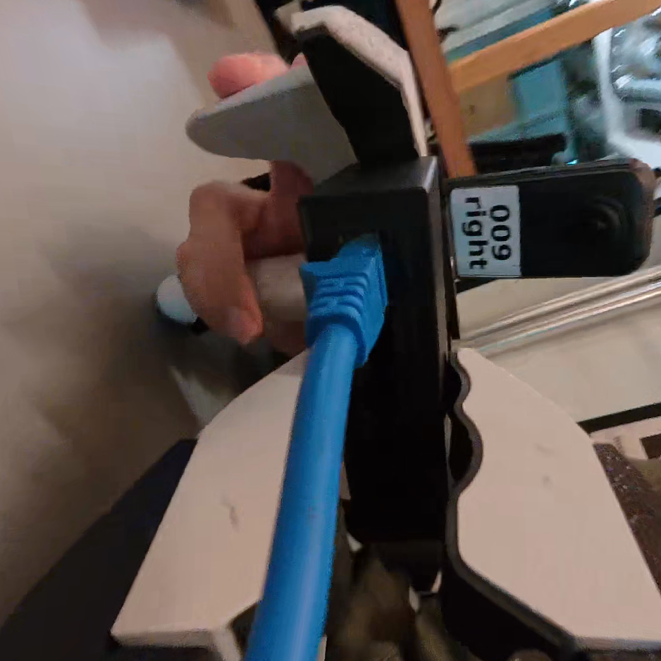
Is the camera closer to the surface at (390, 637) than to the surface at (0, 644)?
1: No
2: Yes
1
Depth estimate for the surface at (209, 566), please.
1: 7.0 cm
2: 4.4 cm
1
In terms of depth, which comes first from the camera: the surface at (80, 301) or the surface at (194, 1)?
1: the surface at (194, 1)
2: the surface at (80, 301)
2
